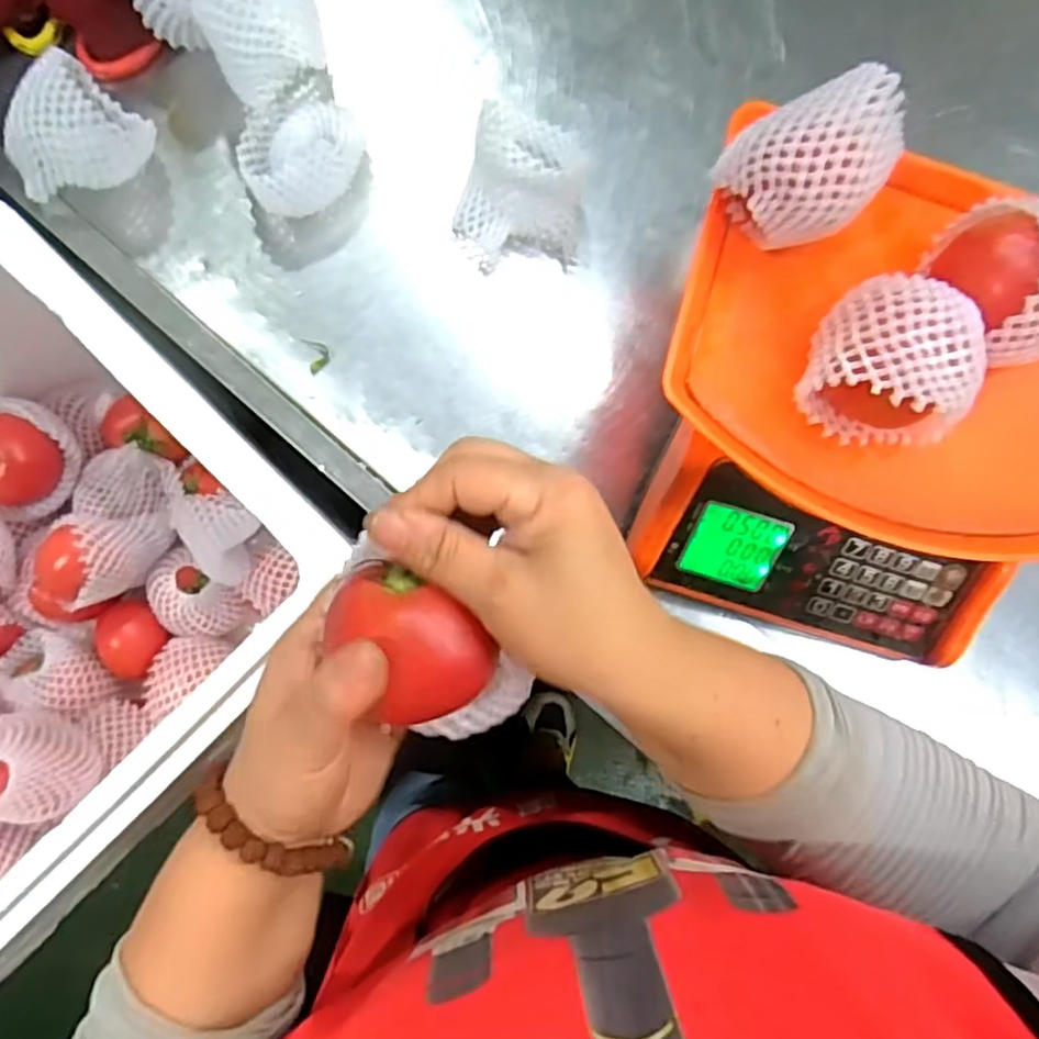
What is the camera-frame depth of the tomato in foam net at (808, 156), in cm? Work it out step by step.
Edge pixels: (714, 190), (904, 91)
Real span parallel to the image plane ≈ 11.2 cm
Apparent span = √((904 − 714)² + (190 − 91)²) = 214 px
Focal length ≈ 710 px
Depth = focal length × real span / apparent span = 710 × 11.2 / 214 = 37.2 cm
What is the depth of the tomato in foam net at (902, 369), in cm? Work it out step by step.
Edge pixels: (797, 382), (984, 382)
Real span parallel to the image plane ≈ 9.8 cm
Apparent span = 984 − 797 = 187 px
Depth = focal length × real span / apparent span = 710 × 9.8 / 187 = 37.2 cm
